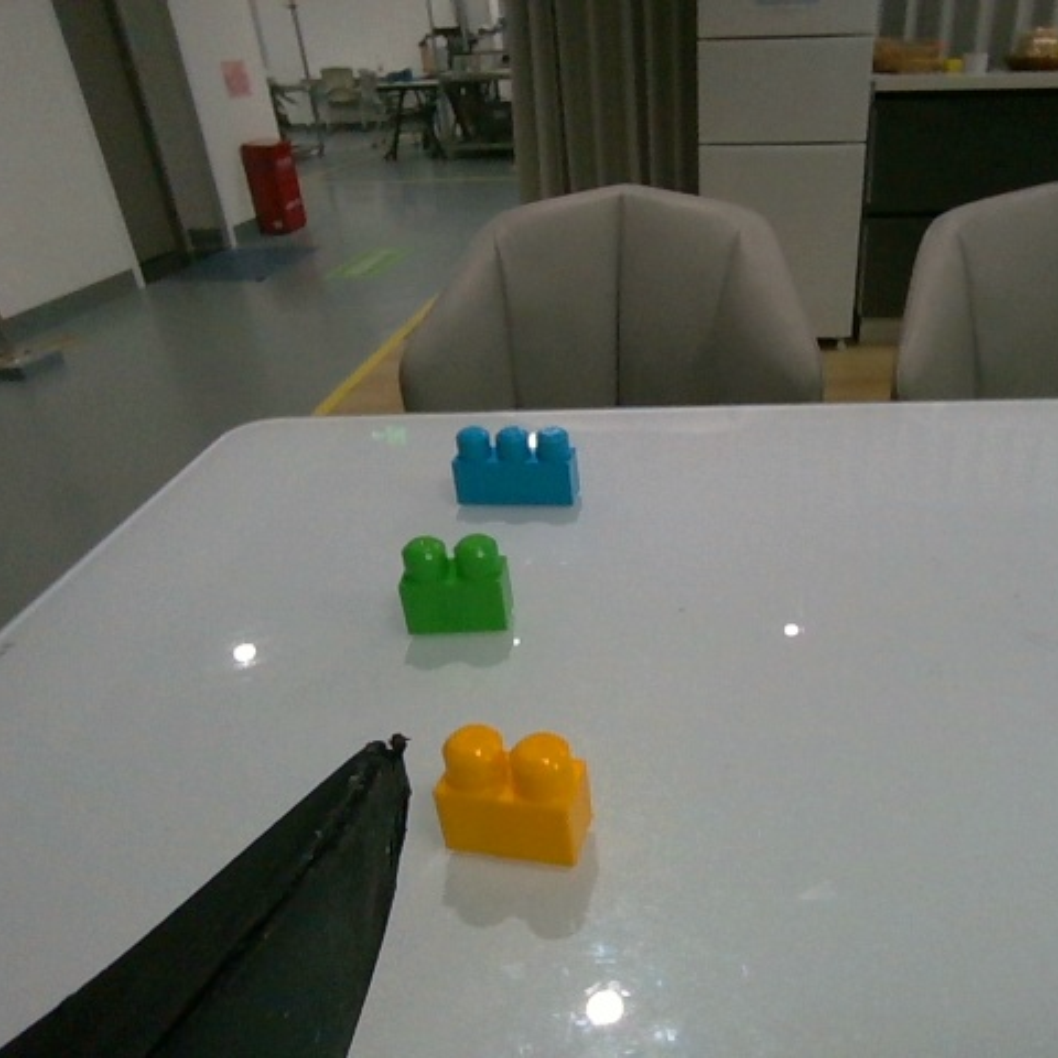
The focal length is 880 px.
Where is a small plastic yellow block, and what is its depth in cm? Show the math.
Pixel: (516, 805)
Edges: (440, 782), (588, 803)
Span in the image = √((588 − 440)² + (803 − 782)²) = 149 px
True span ≈ 6.7 cm
Depth = focal length × true span / span in the image = 880 × 6.7 / 149 = 39.6 cm
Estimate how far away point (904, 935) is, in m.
0.365
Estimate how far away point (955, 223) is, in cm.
100.9
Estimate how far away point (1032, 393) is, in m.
1.034
